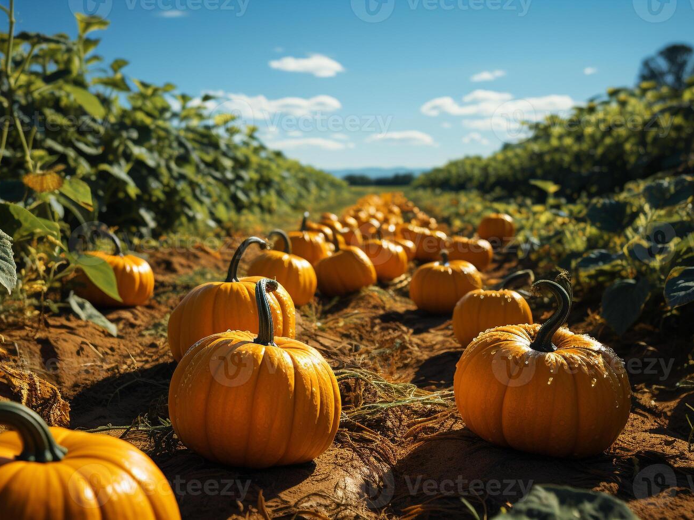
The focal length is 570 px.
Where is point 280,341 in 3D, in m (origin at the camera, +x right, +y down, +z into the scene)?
(-0.29, 0.36, 2.47)

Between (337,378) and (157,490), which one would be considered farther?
(337,378)

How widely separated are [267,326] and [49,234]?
5.69 feet

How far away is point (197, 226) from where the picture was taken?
29.4ft

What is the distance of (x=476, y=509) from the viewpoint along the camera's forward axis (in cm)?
196

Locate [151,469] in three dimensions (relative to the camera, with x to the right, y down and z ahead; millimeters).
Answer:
(-559, 601, 1615)

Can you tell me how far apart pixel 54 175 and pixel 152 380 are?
56.4 inches

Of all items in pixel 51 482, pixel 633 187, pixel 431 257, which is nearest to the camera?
pixel 51 482

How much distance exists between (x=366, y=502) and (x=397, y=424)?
29.7 inches

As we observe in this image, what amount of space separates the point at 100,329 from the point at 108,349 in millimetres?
349

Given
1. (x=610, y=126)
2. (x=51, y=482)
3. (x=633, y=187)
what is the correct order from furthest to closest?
(x=610, y=126)
(x=633, y=187)
(x=51, y=482)

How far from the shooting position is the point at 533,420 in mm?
2336

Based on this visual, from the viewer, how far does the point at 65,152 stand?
4.95m

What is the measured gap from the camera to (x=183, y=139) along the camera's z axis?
7.62 m

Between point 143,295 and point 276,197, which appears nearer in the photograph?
point 143,295

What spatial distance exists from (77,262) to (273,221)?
1079 centimetres

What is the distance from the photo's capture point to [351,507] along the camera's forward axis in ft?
6.55

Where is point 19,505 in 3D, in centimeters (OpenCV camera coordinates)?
(-78, 59, 134)

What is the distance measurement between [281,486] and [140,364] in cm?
178

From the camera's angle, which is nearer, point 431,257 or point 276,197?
point 431,257

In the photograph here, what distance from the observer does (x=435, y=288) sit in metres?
5.11

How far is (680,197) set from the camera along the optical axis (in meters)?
4.64

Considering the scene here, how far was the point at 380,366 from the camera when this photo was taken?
12.1 ft
